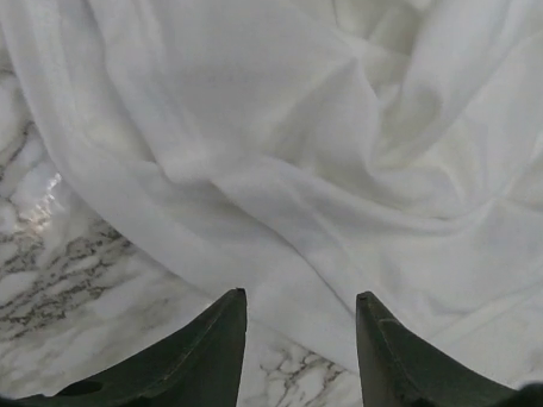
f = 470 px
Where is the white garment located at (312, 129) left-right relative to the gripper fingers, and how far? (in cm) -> 0.4 to the right
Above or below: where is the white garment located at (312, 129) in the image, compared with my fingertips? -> above
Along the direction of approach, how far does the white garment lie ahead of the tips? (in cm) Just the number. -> 6.8
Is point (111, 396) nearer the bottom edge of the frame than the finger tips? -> yes
